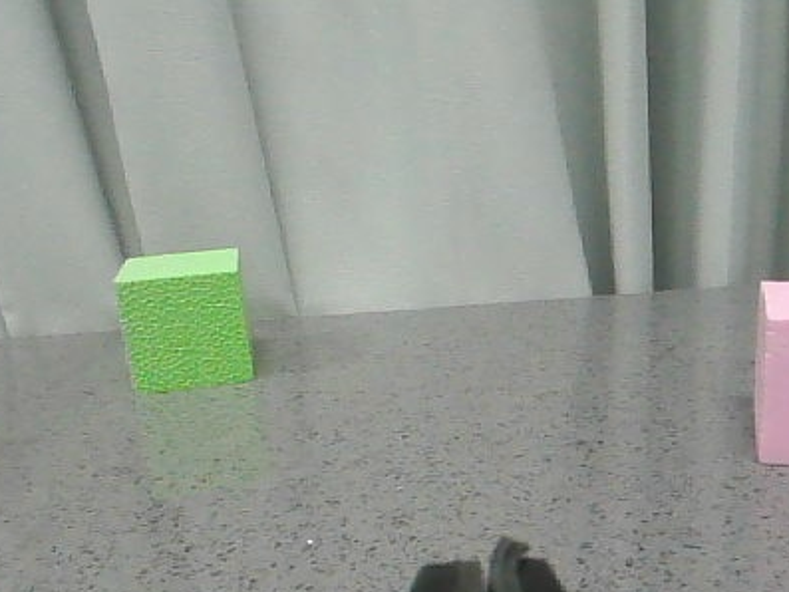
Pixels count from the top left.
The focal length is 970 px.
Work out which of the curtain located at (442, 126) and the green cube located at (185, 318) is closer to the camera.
The green cube
